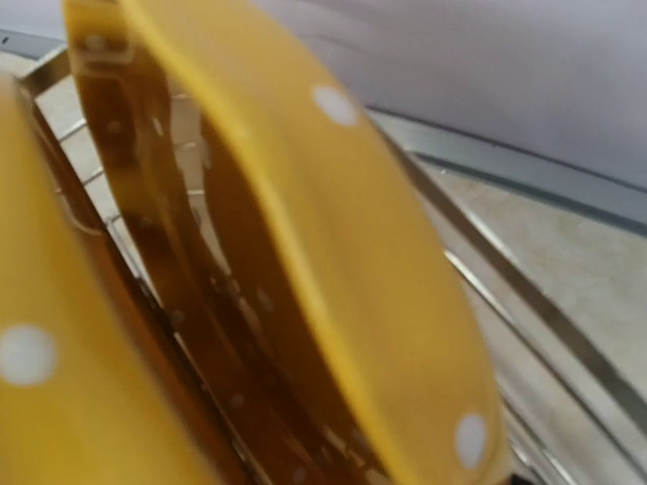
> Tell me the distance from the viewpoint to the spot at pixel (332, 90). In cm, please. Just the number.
6.5
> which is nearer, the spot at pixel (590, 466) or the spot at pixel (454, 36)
spot at pixel (590, 466)
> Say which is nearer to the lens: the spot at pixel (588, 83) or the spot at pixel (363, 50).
spot at pixel (588, 83)
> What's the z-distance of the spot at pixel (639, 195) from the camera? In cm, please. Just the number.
25.7
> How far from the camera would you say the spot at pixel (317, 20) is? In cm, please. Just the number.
26.1
